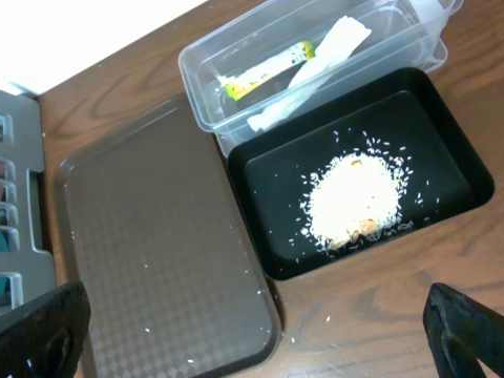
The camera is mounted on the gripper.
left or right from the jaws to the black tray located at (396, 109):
right
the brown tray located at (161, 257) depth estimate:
49.7cm
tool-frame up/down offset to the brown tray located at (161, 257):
22.9cm down
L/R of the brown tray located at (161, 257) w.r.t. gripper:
left
